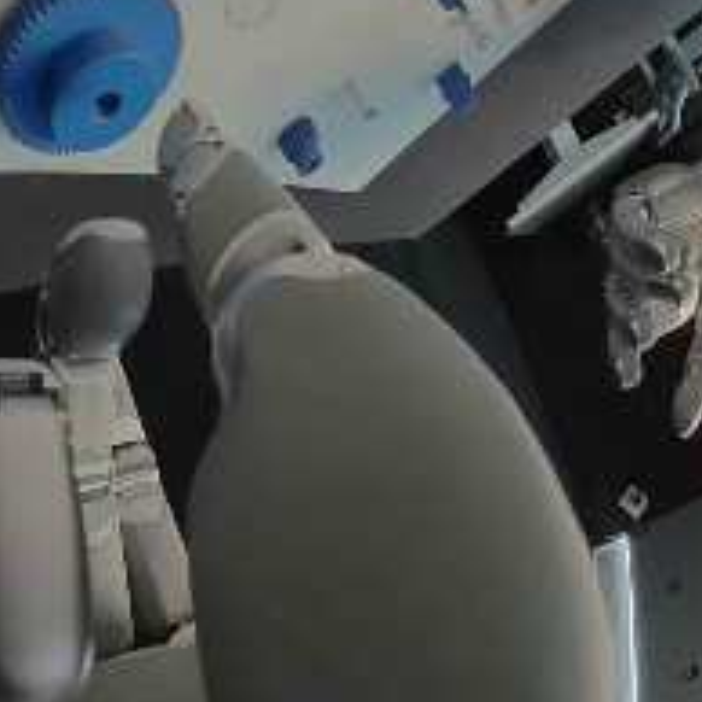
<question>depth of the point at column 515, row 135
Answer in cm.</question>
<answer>around 58.6 centimetres</answer>
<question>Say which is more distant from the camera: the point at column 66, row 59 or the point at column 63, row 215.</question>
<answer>the point at column 63, row 215</answer>
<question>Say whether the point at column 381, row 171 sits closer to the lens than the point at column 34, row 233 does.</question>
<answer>no</answer>
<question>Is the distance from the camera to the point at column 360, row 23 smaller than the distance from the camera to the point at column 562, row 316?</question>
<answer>yes</answer>
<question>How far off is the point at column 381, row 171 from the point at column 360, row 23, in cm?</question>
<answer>around 21.2 centimetres</answer>
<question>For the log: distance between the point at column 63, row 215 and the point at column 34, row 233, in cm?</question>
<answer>around 1.5 centimetres</answer>
